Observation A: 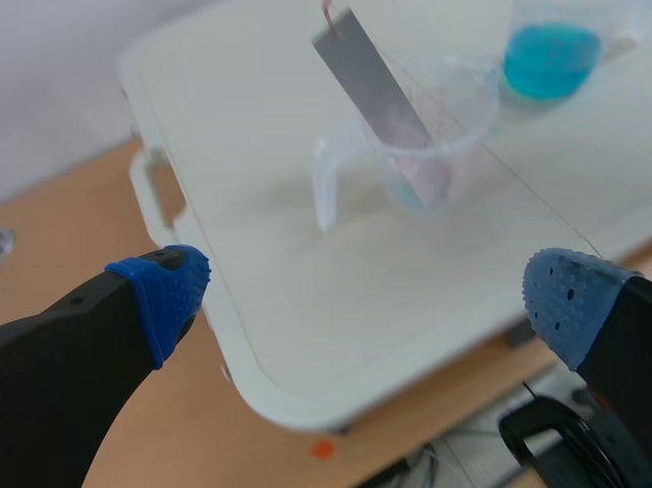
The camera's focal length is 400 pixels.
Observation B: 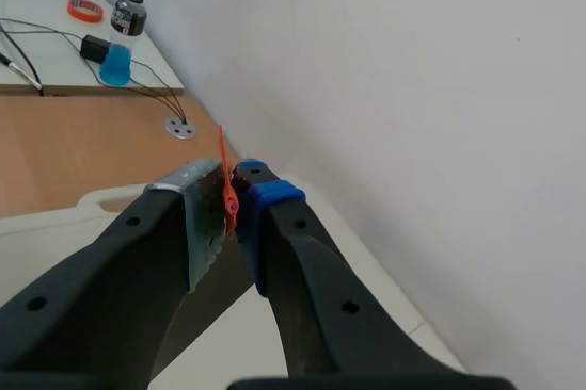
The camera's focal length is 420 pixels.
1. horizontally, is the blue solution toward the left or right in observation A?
right
